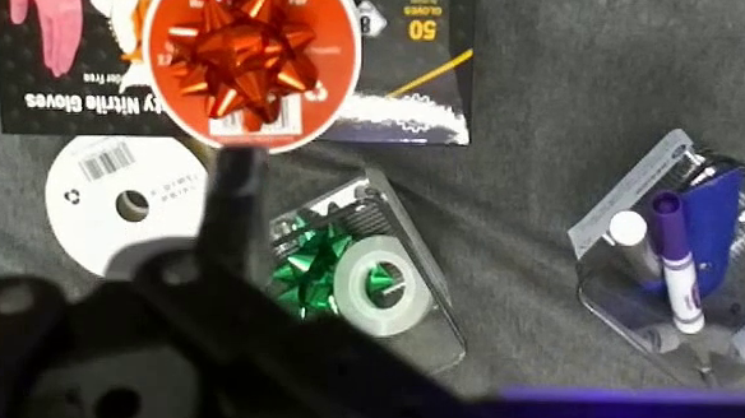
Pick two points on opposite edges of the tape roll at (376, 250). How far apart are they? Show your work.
True size: about 5.4 cm
Edge pixels: (351, 246), (402, 332)
Size in the image = sqrt((402 - 351)^2 + (332 - 246)^2) = 100 px
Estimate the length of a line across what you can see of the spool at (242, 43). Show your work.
True size: about 9.8 cm
Edge pixels: (143, 43), (360, 43)
Size in the image = 360 - 143 = 217 px
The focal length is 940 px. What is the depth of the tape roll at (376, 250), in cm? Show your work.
Depth = focal length * true size / size in the image = 940 * 5.4 / 100 = 50.8 cm
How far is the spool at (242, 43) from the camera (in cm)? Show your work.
Depth = focal length * true size / size in the image = 940 * 9.8 / 217 = 42.5 cm
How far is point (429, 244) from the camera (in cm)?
53.6
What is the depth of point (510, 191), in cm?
52.8
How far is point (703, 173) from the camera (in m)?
0.437
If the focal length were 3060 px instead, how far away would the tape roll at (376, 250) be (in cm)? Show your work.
Depth = focal length * true size / size in the image = 3060 * 5.4 / 100 = 165.2 cm
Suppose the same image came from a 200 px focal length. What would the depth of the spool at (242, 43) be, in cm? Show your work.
Depth = focal length * true size / size in the image = 200 * 9.8 / 217 = 9.0 cm
